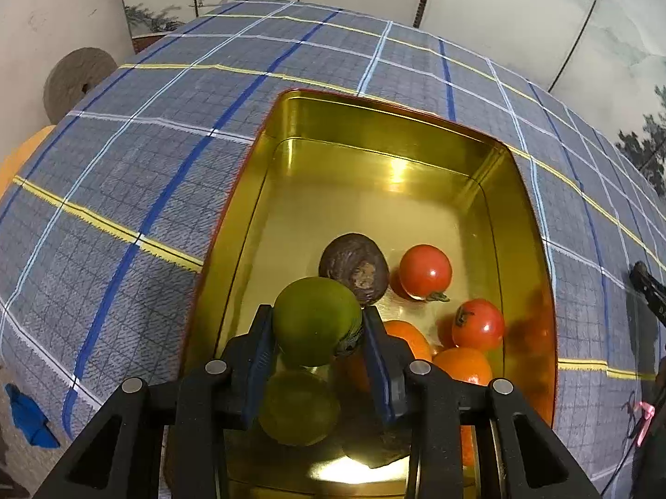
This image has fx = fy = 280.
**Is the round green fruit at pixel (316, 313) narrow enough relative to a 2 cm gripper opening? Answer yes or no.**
no

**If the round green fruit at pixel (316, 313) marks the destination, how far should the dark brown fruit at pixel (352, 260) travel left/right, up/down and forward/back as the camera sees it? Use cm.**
left 1.8 cm, down 1.6 cm, back 3.7 cm

